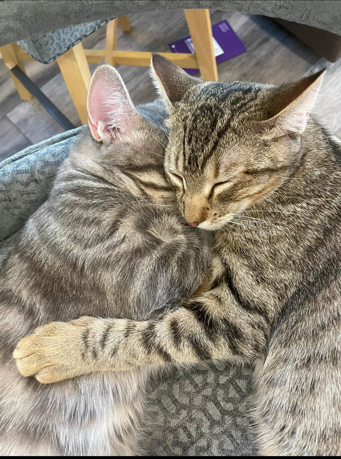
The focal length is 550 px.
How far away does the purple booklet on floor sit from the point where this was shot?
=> About 4.4 ft
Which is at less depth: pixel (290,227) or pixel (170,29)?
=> Pixel (290,227)
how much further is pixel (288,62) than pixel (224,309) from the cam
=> About 1.8 ft
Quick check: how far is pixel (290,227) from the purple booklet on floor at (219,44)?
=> About 2.4 ft
